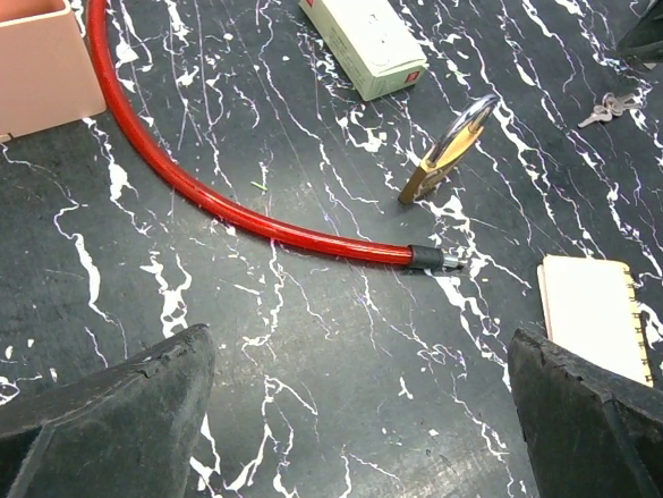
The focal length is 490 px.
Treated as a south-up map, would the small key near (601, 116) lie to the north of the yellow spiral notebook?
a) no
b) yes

a

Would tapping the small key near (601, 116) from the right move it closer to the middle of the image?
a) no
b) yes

b

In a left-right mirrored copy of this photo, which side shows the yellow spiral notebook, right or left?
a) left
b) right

a

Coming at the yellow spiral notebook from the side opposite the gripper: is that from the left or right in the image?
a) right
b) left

a

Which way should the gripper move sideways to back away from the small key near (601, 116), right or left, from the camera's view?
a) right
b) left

b

